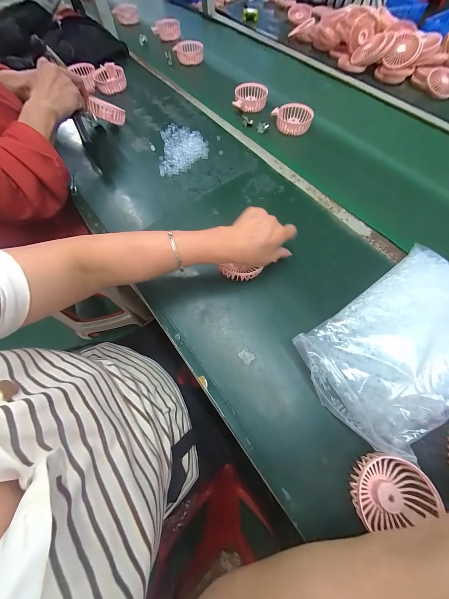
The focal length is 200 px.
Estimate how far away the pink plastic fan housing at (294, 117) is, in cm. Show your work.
Opposite edges: (270, 116), (313, 116)
Actual span ≈ 11.4 cm
Span in the image = 313 - 270 = 43 px
Depth = focal length * actual span / span in the image = 200 * 11.4 / 43 = 53.0 cm
